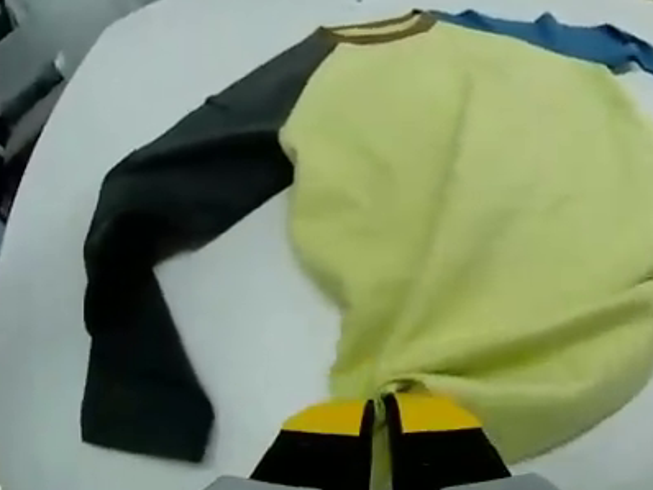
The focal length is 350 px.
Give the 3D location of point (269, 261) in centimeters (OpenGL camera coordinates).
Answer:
(-3.0, -0.8, -18.0)

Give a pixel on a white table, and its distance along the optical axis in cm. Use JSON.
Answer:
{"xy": [242, 325], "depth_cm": 16.3}

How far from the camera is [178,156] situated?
0.230 m

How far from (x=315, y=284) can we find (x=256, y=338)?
39 mm

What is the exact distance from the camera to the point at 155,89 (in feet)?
1.073

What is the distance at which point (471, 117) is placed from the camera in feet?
0.705

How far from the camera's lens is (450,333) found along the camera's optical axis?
0.126 meters

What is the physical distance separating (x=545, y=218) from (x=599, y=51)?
0.313m

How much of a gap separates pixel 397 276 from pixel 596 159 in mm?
164

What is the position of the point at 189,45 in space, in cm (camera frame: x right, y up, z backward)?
(-19.5, 26.4, -38.8)

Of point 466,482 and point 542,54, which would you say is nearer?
point 466,482

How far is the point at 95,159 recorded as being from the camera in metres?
0.273

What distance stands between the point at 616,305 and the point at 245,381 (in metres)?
0.173

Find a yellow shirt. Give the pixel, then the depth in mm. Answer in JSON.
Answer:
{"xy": [488, 210], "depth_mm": 162}

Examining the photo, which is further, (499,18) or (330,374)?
(499,18)

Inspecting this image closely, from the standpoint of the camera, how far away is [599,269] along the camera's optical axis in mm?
130

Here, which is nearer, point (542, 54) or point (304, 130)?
point (304, 130)

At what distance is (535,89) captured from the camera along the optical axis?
23.0 cm

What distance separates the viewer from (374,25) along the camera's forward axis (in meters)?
0.322
